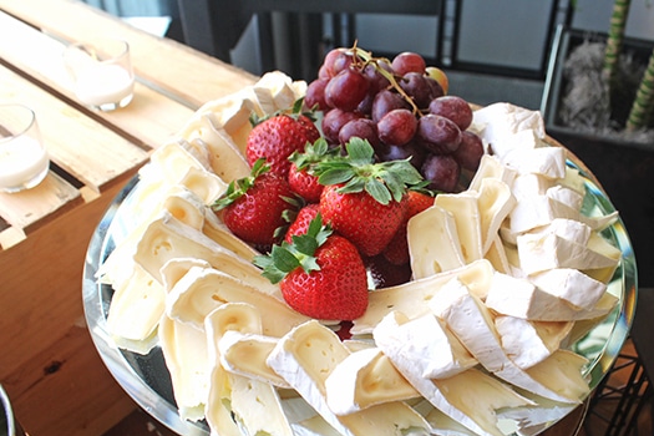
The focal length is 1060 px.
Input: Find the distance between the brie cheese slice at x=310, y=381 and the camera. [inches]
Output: Maybe 21.4 inches.
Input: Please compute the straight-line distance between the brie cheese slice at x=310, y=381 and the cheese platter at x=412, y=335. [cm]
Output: Roughly 5.8 centimetres.
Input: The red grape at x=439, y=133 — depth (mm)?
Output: The red grape at x=439, y=133 sits about 660 millimetres away.
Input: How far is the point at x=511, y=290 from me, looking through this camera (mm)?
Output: The depth is 563 millimetres.
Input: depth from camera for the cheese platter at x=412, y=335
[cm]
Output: Roughly 54.9 centimetres.
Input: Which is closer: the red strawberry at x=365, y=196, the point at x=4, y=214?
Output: The red strawberry at x=365, y=196 is the nearer one.
